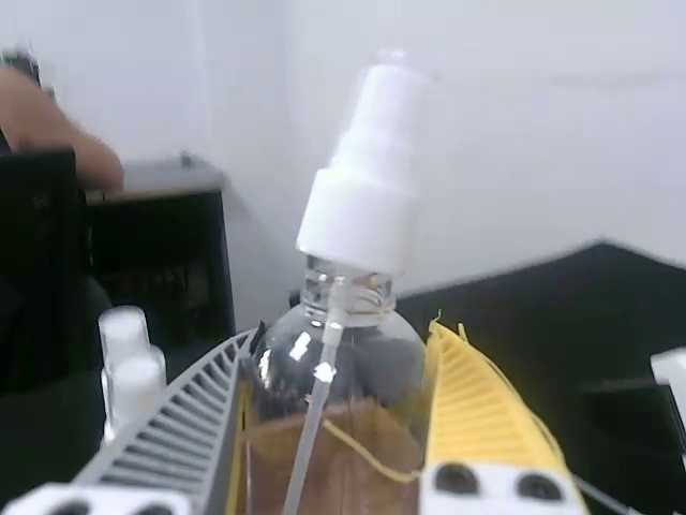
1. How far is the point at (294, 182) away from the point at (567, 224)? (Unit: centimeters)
around 93.5 cm
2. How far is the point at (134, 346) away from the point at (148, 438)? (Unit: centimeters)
around 11.4 cm
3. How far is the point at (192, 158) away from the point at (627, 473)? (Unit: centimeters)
around 173.4 cm
